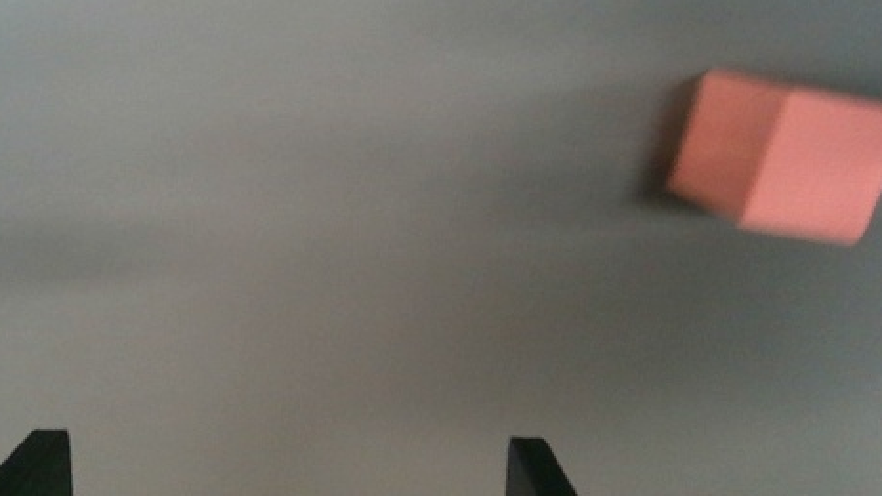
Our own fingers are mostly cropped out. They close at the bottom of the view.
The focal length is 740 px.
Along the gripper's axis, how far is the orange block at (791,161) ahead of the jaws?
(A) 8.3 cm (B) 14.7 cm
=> B
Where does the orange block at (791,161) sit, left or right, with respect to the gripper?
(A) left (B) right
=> B
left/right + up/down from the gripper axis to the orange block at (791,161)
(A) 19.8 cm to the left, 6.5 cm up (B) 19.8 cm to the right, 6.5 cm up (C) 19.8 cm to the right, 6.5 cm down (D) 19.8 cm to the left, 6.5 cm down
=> B
